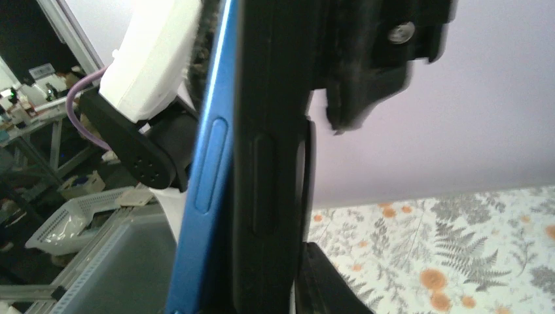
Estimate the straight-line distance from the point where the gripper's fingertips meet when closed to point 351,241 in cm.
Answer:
55.3

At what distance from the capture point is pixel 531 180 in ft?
1.962

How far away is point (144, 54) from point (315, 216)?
0.554m

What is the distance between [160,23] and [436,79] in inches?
21.07

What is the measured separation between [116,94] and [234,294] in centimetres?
27.6

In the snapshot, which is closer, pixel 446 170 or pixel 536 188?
pixel 536 188

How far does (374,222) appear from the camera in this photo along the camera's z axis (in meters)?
0.631

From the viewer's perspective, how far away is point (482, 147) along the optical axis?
2.074 ft

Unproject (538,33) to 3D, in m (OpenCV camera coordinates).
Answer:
(0.458, -0.223, 0.493)

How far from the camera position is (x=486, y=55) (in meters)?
0.523

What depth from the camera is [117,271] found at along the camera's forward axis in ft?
2.420

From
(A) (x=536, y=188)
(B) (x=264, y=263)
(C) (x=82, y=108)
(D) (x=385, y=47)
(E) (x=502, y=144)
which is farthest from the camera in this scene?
(E) (x=502, y=144)

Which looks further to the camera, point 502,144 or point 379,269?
point 502,144

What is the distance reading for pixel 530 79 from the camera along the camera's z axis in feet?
1.764

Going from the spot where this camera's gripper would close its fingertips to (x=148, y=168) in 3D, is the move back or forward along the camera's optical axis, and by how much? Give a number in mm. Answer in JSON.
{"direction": "forward", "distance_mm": 209}

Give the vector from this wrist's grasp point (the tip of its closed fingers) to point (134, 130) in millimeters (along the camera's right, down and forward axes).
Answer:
(-150, -64, 191)

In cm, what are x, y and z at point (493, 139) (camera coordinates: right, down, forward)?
(47.7, -4.4, 61.8)

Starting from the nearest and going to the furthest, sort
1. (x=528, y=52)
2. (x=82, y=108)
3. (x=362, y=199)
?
(x=82, y=108) < (x=528, y=52) < (x=362, y=199)

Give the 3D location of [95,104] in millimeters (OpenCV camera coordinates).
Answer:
(-181, -54, 276)

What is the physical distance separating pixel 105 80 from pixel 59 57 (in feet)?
8.955

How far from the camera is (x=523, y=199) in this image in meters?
0.567

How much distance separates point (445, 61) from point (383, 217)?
0.346 meters

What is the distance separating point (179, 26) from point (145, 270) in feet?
2.209

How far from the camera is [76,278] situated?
763 mm

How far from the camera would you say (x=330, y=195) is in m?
0.769

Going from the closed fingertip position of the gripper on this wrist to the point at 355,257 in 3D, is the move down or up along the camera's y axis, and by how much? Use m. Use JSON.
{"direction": "down", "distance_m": 0.166}

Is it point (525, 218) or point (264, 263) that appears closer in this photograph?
point (264, 263)
